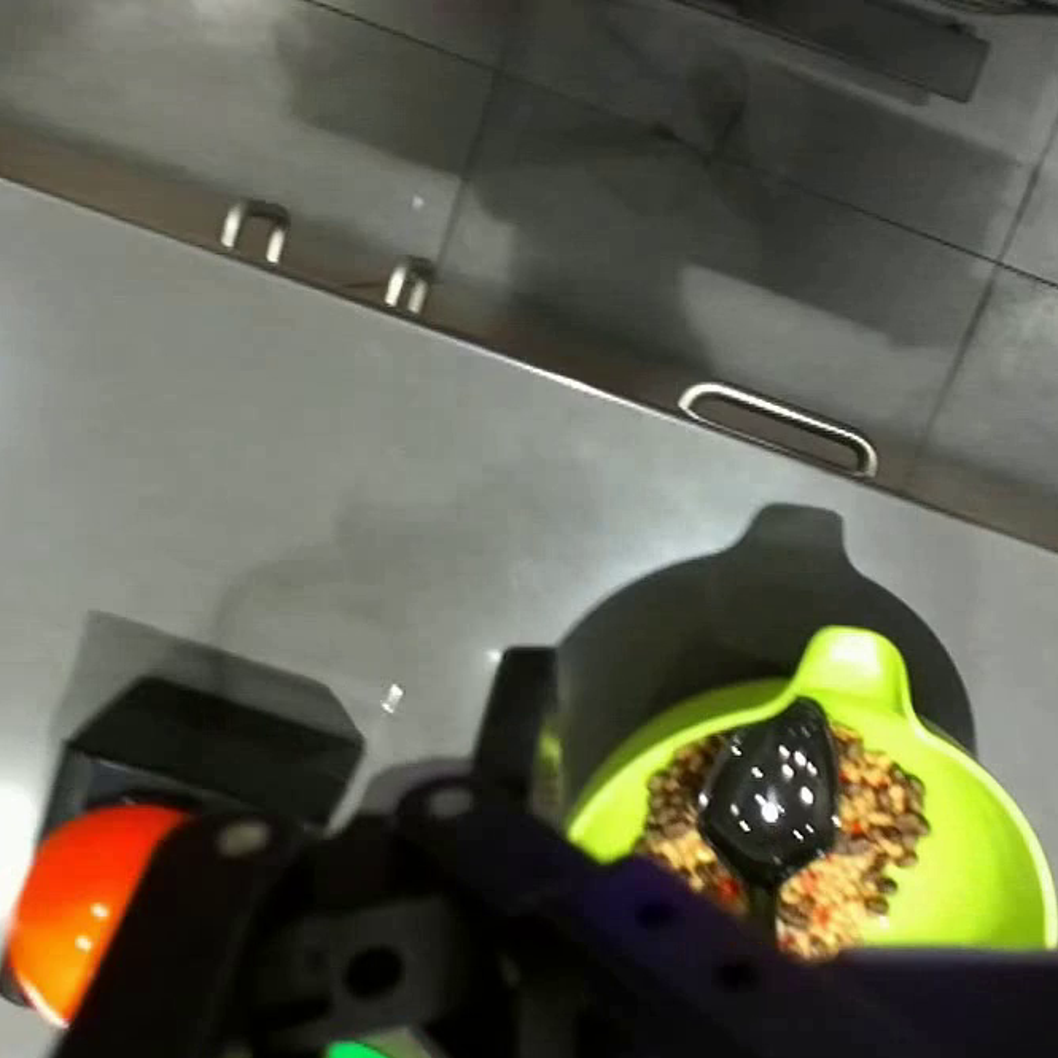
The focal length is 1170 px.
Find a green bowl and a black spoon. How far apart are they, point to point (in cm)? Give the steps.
Green bowl: at (974, 901), depth ≈ 47.3 cm
Black spoon: at (769, 793), depth ≈ 45.9 cm
Difference in the image plane ≈ 9.6 cm
Depth difference = 47.3 - 45.9 = 1.4 cm
Total distance = √(difference in the image plane² + depth difference²) = √(9.6² + 1.4²) = 9.7 cm
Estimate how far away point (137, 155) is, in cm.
121.3
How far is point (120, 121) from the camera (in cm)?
120.5
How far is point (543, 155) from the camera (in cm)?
123.5
